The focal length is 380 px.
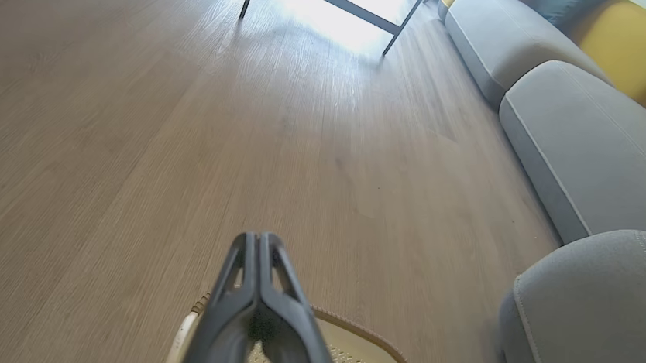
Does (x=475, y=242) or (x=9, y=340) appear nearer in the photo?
(x=9, y=340)

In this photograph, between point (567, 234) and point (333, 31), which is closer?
point (567, 234)

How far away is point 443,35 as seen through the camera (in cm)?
241.9

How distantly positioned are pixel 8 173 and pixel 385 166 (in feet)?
2.855

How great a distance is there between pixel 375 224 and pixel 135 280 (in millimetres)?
541

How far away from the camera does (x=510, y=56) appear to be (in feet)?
5.804

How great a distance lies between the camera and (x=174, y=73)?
92.7 cm

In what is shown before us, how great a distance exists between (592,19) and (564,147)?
131.6cm

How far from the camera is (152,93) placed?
83.7 centimetres

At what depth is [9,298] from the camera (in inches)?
16.89

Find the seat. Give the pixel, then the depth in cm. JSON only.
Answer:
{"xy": [629, 347], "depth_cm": 55.1}

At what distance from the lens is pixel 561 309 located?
657 millimetres

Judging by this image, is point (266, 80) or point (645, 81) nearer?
point (266, 80)

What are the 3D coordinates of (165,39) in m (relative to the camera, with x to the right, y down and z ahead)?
(-0.436, -0.396, 1.014)

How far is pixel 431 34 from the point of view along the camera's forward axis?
2.312 meters

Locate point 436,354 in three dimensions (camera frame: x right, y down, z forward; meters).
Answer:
(0.207, 0.319, 0.717)

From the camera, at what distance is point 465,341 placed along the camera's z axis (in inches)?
30.52

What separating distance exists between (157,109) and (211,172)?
206 mm
